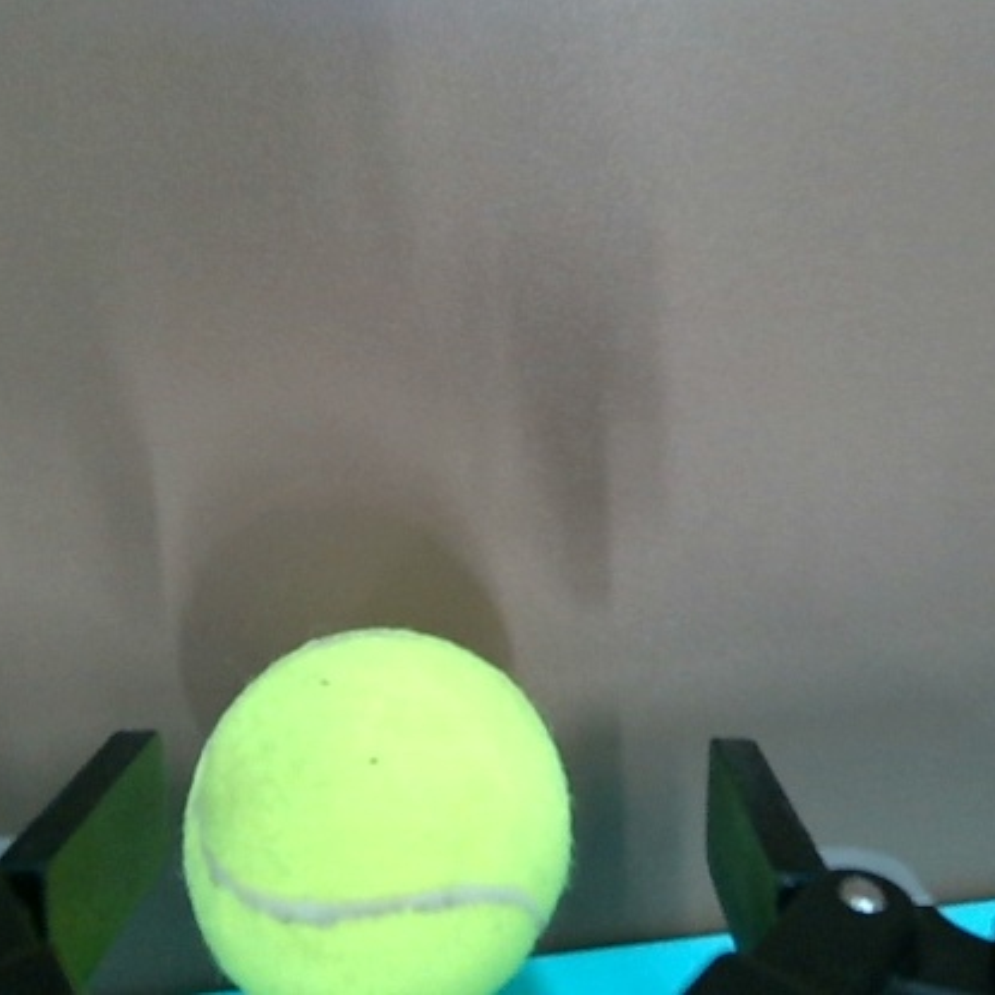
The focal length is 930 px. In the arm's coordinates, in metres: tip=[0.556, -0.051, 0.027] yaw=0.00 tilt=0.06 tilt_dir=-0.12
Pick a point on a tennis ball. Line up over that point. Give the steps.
Tennis ball: at (377, 813)
Spot straight below the gripper: (443, 761)
Error right in the image ≈ -0.010 m
Error up in the image ≈ 0.003 m
Image right, in the arm's axes = (cos(yaw), sin(yaw)) = (cos(0.00), sin(0.00)) = (1.000, 0.000)
Image up, in the arm's axes = (-sin(yaw), cos(yaw)) = (0.000, 1.000)
Move = error right · image right + error up · image up = -0.010 · (1.000, 0.000) + 0.003 · (0.000, 1.000) = (-0.010, 0.003) m
Target = tip + move = (0.556, -0.051) + (-0.010, 0.003) = (0.546, -0.048) m
Length of the move = √((-0.010)² + 0.003²) = 0.010 m
Lined up to begin with (within 0.02 m)? 0.010 < 0.02, so yes
